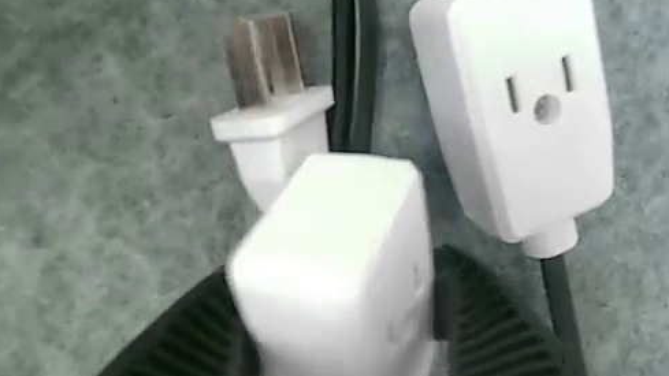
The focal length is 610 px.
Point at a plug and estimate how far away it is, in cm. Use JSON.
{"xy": [331, 254], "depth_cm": 9.7}
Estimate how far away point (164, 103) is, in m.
0.112
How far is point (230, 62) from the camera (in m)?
0.116
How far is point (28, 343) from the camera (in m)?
0.114
